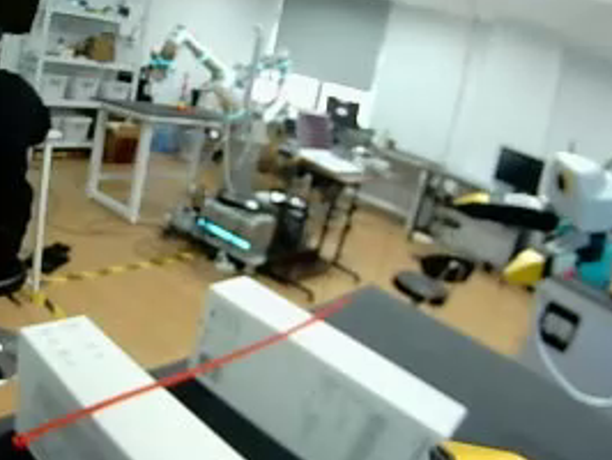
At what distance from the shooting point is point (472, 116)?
196.82 inches

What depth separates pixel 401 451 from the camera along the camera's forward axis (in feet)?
1.27

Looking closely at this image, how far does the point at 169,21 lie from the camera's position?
502.2 cm

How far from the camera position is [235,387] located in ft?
1.58

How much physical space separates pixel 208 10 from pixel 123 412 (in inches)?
232.76

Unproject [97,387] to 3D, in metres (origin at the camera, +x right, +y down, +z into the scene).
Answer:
(-0.131, 0.105, 0.286)

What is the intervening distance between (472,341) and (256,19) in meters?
6.03

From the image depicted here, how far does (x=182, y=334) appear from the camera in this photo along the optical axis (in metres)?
2.03

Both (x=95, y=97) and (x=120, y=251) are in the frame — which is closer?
(x=120, y=251)

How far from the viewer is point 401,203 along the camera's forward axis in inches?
209.08

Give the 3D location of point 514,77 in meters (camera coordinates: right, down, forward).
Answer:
(2.295, -1.546, 4.659)

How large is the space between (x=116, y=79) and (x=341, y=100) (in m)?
2.75

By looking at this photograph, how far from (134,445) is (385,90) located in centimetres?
573.9

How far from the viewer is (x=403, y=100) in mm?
5492

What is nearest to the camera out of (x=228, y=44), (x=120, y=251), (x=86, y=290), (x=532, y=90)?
(x=86, y=290)

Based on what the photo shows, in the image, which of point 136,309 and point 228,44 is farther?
point 228,44

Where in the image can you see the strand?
[166,382]

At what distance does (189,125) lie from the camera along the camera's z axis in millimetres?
3146
